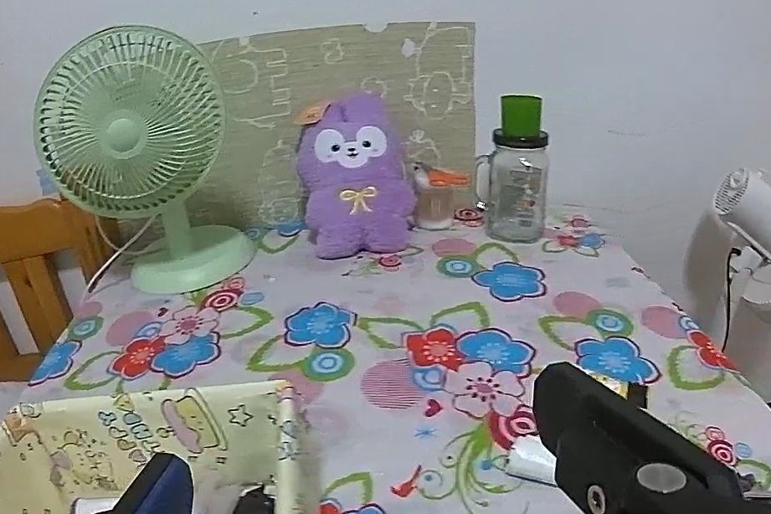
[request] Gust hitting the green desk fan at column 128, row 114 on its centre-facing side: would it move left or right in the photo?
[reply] left
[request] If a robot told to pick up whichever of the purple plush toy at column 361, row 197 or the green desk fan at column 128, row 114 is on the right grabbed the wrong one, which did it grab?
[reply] the green desk fan
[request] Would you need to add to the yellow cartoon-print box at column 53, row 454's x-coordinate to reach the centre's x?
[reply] yes
